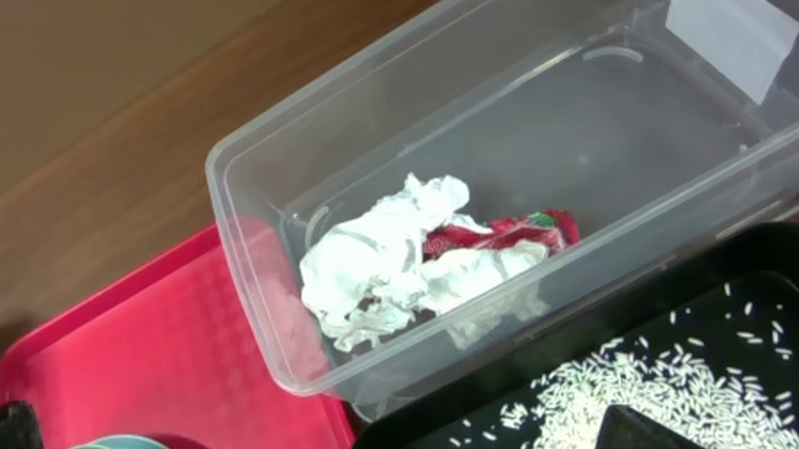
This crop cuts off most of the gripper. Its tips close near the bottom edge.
Along the gripper's pointing direction, how far is the fingertip plane from the black tray seen at (x=783, y=268) in cm? No need to be exact.
20 cm.

Should the end effector go left or right so it's aligned with the black tray seen at (x=783, y=268)?
Right.

